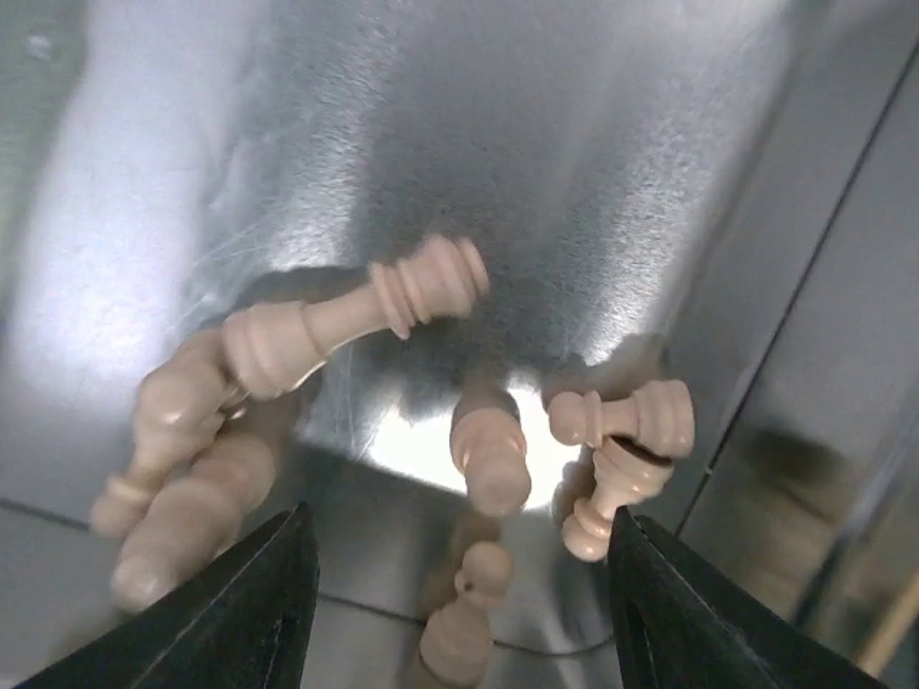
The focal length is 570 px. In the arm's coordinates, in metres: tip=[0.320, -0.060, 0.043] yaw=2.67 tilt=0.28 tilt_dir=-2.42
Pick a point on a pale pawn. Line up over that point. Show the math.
Pale pawn: pixel (655, 416)
Going straight down, the gripper lands at: (451, 470)
Offset right in the picture ≈ 0.039 m
Offset up in the picture ≈ 0.016 m
Picture right, in the arm's axes = (cos(yaw), sin(yaw)) = (cos(2.67), sin(2.67)) = (-0.891, 0.454)
Picture up, in the arm's axes = (-sin(yaw), cos(yaw)) = (-0.454, -0.891)
Move = offset right × picture right + offset up × picture up = 0.039 × (-0.891, 0.454) + 0.016 × (-0.454, -0.891) = (-0.042, 0.003) m
New position = tip + move = (0.320, -0.060) + (-0.042, 0.003) = (0.278, -0.057) m
Length of the move = √((-0.042)² + 0.003²) = 0.042 m
Lined up to begin with (within 0.02 m)? 0.042 ≥ 0.02, so no
